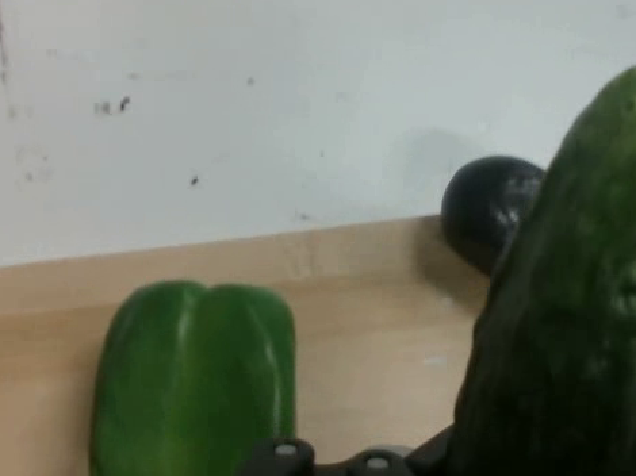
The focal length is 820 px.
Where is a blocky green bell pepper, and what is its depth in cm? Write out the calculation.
Position in the image: (191, 423)
Edges: (93, 403), (296, 416)
Span in the image = √((296 - 93)² + (416 - 403)²) = 203 px
True span ≈ 6.1 cm
Distance from the camera = focal length · true span / span in the image = 820 · 6.1 / 203 = 24.6 cm
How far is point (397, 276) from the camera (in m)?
0.32
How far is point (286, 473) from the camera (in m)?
0.13
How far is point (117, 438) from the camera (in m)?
0.24
